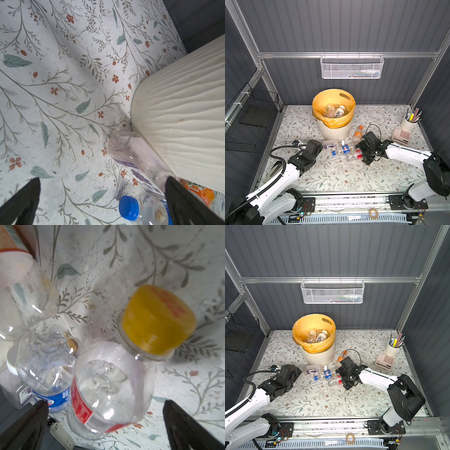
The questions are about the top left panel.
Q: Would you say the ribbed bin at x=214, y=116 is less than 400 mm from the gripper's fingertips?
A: yes
